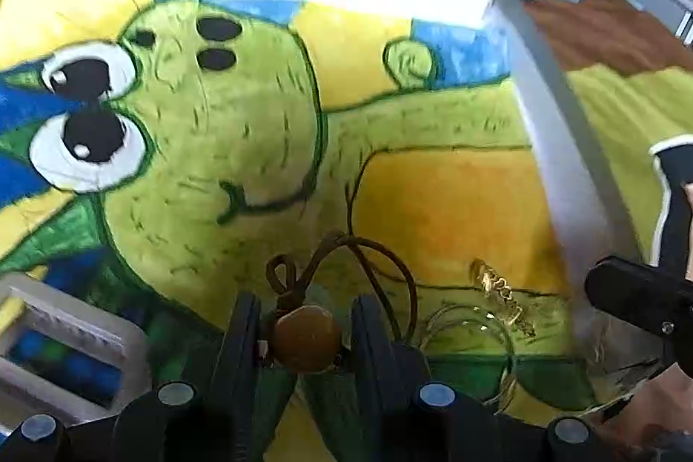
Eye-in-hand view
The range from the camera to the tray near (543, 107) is 0.235 m.
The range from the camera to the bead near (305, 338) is 0.106 m.
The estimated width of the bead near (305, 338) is 0.017 m.
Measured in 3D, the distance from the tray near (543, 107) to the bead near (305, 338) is 0.209 m.
